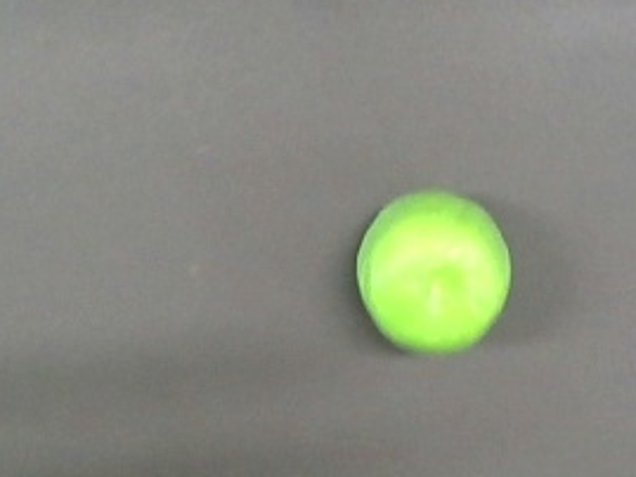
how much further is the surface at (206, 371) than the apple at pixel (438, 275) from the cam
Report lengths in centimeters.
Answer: Around 8.2 cm
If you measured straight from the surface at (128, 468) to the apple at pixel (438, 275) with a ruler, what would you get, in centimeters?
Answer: Around 21.6 cm
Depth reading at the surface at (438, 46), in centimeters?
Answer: Around 46.5 cm
